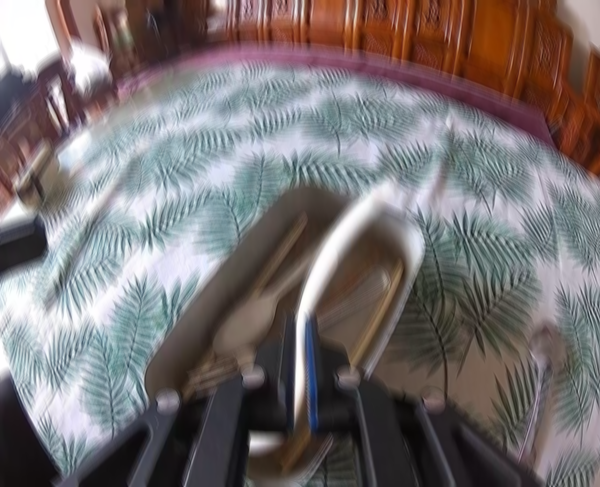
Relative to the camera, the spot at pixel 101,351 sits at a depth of 20 centimeters.
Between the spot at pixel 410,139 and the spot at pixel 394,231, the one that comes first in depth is the spot at pixel 394,231.
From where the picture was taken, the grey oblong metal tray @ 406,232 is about 20 centimeters away.
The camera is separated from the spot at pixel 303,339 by 11 centimeters.
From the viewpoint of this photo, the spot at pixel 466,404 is 16 centimeters away.
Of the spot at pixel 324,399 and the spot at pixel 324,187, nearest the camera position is the spot at pixel 324,399.
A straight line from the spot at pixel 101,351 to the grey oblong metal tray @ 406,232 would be 30 centimeters long.
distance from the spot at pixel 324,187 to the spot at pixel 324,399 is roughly 18 centimeters
